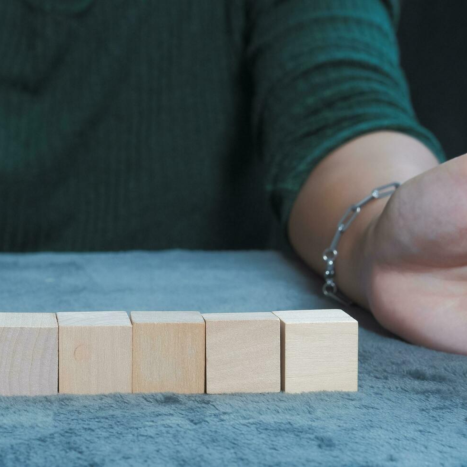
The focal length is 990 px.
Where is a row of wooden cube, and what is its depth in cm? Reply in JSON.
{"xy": [91, 353], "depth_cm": 36.3}
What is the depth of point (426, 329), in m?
0.41
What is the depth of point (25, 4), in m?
0.69
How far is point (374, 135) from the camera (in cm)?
54.1
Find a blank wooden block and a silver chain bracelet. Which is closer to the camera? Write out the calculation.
Blank wooden block: at (95, 352), depth ≈ 36.3 cm
Silver chain bracelet: at (340, 230), depth ≈ 49.3 cm
Depths: 36.3 < 49.3
Closer: blank wooden block
